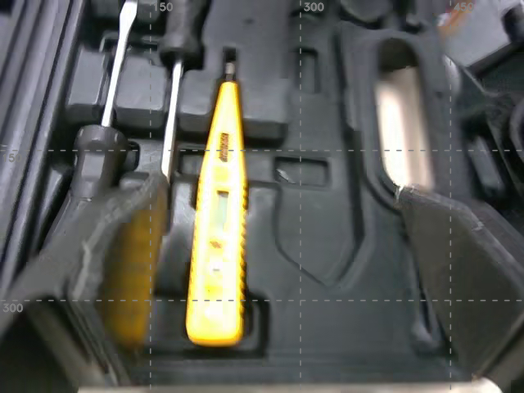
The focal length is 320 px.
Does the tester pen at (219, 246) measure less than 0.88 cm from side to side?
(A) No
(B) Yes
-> (A)
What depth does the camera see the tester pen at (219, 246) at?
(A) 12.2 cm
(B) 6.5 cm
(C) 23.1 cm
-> (A)
